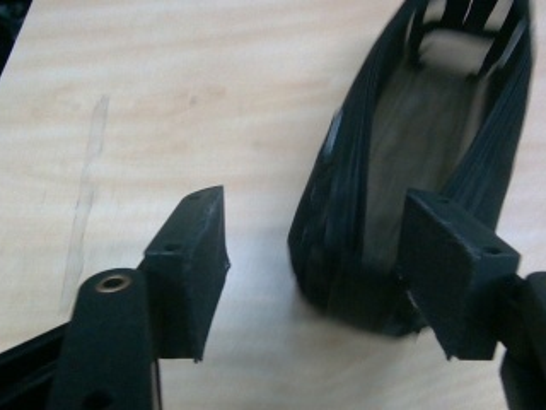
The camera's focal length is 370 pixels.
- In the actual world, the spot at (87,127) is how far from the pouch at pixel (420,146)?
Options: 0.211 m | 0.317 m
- 0.211 m
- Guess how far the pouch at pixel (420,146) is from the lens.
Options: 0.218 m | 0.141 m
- 0.218 m
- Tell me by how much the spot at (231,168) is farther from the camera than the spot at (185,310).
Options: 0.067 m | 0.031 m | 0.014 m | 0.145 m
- 0.145 m
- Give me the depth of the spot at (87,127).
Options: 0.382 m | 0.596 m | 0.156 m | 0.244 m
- 0.244 m
